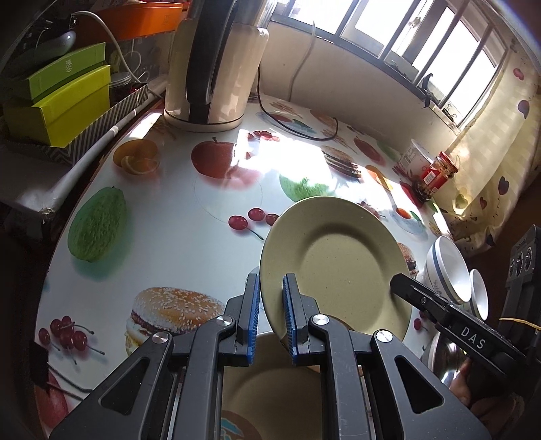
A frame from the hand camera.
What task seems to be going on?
A plate seems to be getting picked up or put down on the table.
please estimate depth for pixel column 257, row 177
0.264 m.
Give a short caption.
Black gripper with a plate over a food-print table
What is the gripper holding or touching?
It seems to be gripping a pale beige-green plate.
